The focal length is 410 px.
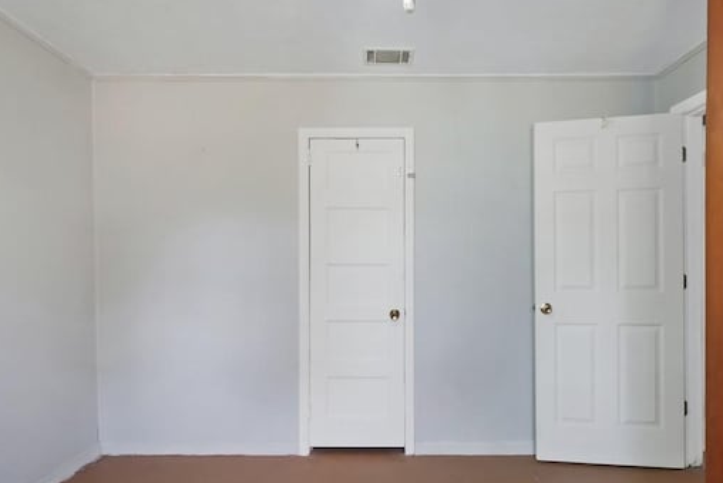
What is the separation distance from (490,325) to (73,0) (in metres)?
2.83

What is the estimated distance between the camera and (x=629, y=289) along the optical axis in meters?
2.39

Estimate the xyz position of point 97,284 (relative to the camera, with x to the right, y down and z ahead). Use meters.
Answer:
(-1.73, 0.29, 2.77)

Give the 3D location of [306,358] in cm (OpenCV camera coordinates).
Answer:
(-35, 78, 266)

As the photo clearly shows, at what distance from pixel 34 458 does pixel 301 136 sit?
2.38 m

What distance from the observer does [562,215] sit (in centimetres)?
249

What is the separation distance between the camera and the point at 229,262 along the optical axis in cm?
273

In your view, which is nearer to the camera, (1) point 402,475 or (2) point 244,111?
(1) point 402,475

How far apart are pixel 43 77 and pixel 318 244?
1791mm

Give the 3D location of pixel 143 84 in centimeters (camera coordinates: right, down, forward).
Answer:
(-143, -102, 282)

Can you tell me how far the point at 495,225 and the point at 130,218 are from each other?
2416 mm

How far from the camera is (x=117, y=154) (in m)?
2.81

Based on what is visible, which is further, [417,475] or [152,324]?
[152,324]

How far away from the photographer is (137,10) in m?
2.12

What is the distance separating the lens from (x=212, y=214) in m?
2.76

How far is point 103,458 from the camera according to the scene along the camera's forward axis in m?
2.67

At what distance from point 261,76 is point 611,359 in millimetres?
2851

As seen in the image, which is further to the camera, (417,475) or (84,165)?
(84,165)

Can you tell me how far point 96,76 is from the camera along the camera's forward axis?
9.22 ft

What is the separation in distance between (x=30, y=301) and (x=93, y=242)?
0.59 metres

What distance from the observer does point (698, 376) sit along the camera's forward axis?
7.59 ft
